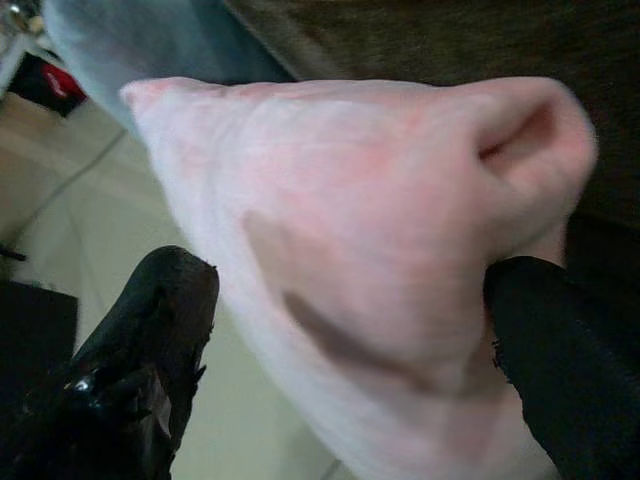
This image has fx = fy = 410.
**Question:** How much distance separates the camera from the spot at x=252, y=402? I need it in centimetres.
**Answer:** about 53.4 cm

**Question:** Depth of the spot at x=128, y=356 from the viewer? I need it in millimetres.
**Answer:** about 62 mm

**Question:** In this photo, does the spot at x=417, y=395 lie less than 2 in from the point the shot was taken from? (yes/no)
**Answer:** no

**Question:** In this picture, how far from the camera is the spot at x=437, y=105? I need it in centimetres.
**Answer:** about 8.3 cm

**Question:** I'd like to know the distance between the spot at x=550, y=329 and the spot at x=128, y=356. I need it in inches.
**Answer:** about 2.8 in

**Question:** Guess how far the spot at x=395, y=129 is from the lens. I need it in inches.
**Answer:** about 3.2 in

